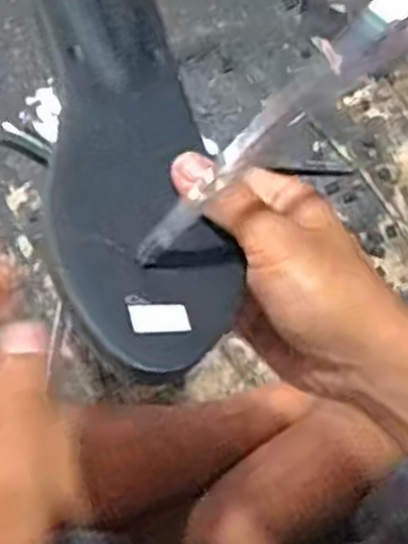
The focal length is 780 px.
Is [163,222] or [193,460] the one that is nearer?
[163,222]

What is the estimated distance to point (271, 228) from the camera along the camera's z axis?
0.348 meters

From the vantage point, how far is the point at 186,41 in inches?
27.43

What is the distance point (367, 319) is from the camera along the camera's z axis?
337 mm

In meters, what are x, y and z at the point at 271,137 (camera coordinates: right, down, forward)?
(0.059, -0.117, 0.673)

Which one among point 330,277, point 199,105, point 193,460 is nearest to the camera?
point 330,277

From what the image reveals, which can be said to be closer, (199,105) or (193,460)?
(193,460)

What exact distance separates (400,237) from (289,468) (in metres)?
0.246

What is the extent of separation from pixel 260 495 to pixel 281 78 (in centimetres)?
36.1

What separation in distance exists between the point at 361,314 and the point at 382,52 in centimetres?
42.7

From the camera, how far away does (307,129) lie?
2.247 ft

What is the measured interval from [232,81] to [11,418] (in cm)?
44.5

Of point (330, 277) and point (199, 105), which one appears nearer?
point (330, 277)

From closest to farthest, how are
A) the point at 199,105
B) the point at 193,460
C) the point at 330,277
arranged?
the point at 330,277 → the point at 193,460 → the point at 199,105

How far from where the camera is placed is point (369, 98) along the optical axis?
0.693 metres

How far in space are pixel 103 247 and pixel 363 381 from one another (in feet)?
0.419

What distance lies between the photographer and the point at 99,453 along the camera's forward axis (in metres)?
0.533

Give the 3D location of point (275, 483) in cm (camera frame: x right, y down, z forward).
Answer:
(4.6, 13.4, 52.1)

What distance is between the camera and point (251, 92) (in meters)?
0.690

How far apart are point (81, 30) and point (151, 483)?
11.83 inches

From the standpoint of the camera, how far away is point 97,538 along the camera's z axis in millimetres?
474

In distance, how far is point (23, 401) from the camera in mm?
329

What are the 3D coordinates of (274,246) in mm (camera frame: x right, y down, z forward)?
(31, -12, 345)
